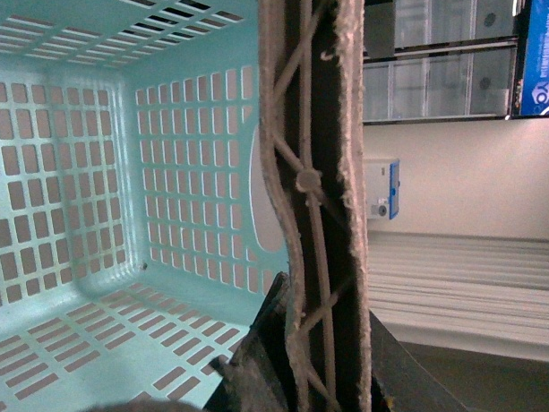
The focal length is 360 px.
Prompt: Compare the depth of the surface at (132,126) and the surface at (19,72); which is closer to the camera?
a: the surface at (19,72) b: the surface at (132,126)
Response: a

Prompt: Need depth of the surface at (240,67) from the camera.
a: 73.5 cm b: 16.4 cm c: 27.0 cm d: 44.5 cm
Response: c

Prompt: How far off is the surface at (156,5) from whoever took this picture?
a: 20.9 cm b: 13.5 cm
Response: a

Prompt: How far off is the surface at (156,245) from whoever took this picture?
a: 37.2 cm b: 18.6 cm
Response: a

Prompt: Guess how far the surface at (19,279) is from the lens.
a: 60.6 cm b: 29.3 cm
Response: b

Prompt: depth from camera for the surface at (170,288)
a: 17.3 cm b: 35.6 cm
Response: b

